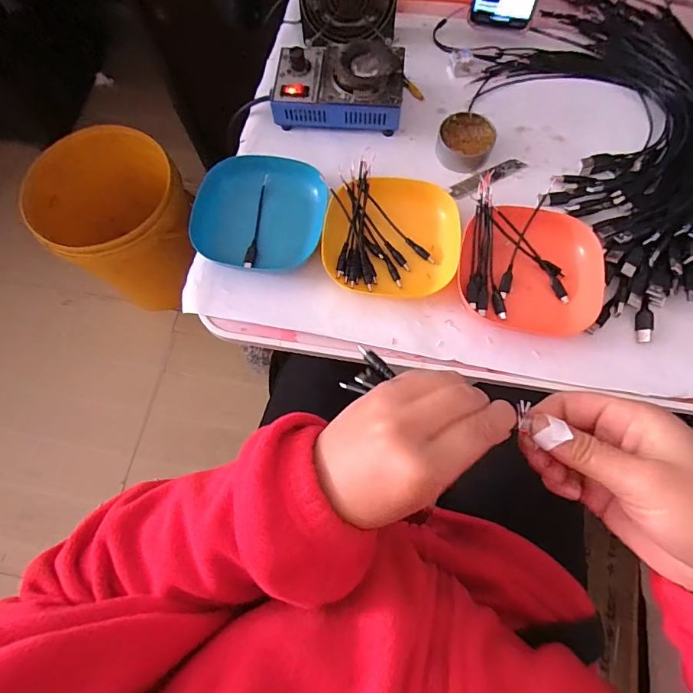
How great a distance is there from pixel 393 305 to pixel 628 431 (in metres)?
0.254

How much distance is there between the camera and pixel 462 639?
0.812ft

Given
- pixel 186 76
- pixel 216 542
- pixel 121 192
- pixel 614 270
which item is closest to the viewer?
pixel 216 542

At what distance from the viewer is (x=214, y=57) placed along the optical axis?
851 millimetres

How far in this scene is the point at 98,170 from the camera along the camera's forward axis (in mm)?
937

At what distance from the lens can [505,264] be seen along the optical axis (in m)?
0.448

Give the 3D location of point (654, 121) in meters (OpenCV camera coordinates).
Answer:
(0.366, -0.268, 0.512)

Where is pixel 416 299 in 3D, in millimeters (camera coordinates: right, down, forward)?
(73, -49, 451)

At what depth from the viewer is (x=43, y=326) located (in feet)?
3.682

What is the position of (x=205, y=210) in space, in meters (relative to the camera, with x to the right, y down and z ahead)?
(-0.153, -0.149, 0.474)

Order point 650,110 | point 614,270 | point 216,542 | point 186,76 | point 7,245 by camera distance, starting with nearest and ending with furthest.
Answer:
1. point 216,542
2. point 614,270
3. point 650,110
4. point 186,76
5. point 7,245

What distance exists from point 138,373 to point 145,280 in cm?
43.4

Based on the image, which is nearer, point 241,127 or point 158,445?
point 241,127

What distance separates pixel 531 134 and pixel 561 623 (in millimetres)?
513

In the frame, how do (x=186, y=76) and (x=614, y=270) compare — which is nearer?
(x=614, y=270)

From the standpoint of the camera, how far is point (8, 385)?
1.055 metres

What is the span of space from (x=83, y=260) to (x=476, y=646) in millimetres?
805

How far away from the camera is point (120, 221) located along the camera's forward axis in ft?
3.413

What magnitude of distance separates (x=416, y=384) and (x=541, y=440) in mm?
76

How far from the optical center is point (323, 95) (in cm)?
49.7

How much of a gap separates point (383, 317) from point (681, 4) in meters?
0.611

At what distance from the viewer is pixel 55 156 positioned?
84.2 cm
